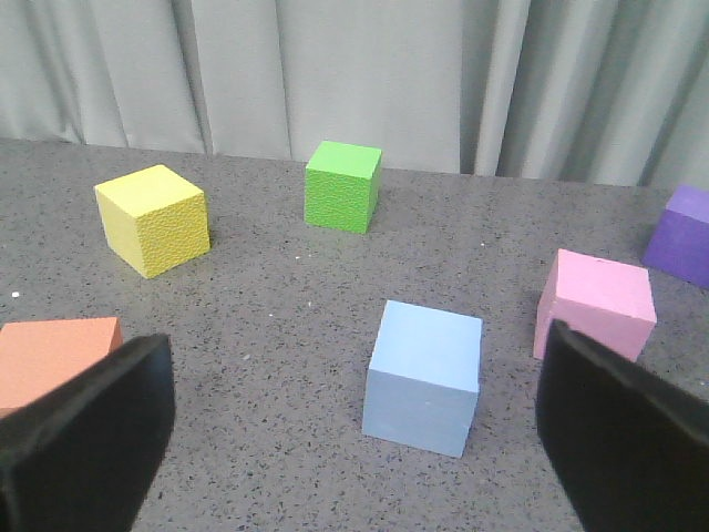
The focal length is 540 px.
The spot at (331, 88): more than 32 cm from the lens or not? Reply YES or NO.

YES.

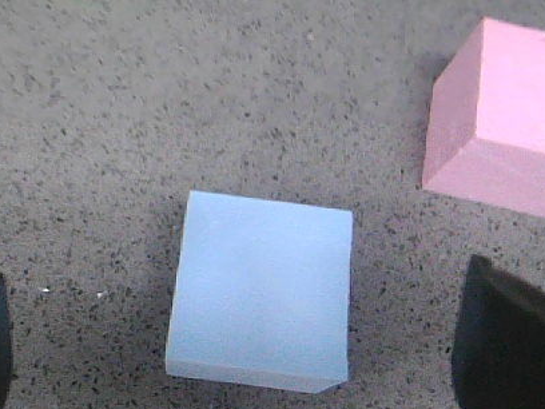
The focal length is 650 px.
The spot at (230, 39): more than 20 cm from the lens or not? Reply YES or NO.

YES.

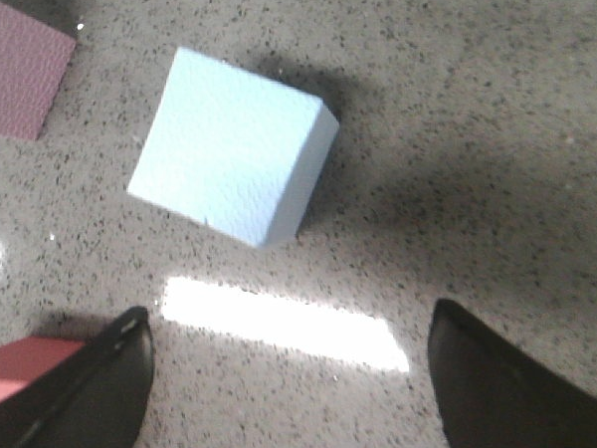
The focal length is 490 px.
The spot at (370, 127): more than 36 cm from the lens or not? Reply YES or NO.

NO.

